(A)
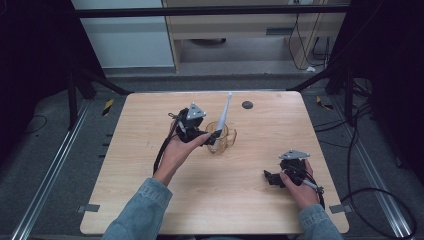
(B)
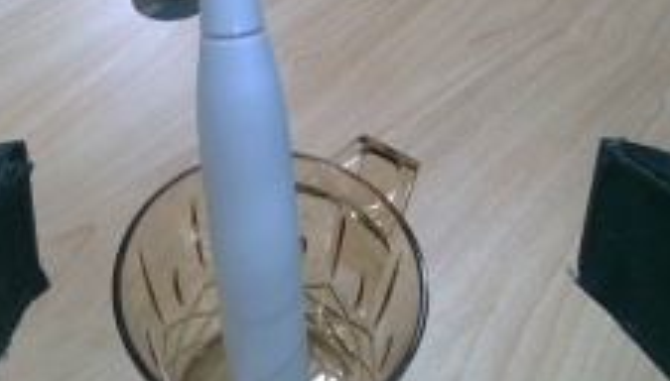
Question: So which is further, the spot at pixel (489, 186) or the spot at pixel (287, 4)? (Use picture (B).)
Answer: The spot at pixel (287, 4), it's more distant.

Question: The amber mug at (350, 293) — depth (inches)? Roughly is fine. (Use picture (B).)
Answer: Looks like 9 inches.

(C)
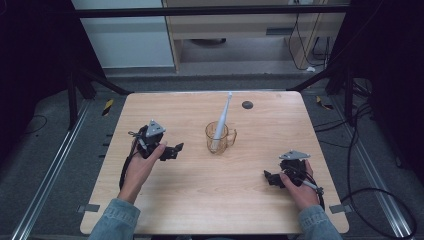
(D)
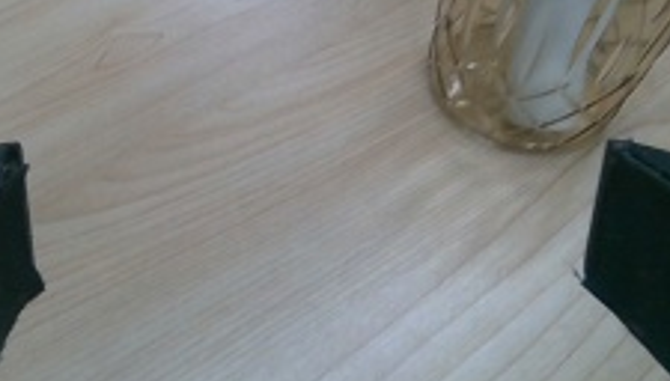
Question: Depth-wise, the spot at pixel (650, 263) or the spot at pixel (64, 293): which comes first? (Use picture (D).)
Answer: Going with the spot at pixel (650, 263).

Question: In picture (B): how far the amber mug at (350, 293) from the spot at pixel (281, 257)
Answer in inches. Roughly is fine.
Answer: roughly 2 inches

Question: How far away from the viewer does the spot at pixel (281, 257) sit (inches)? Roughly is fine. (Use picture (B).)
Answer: About 7 inches from the camera.

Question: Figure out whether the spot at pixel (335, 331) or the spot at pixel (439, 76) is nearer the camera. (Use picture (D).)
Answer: It looks like the spot at pixel (335, 331) is nearer.

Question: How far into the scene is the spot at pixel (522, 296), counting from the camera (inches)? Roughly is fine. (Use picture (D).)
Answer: The spot at pixel (522, 296) sits about 9 inches away.

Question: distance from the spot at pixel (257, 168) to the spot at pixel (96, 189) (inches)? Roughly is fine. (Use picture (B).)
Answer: Roughly 6 inches.

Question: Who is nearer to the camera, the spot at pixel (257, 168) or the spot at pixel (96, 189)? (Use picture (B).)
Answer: the spot at pixel (257, 168)

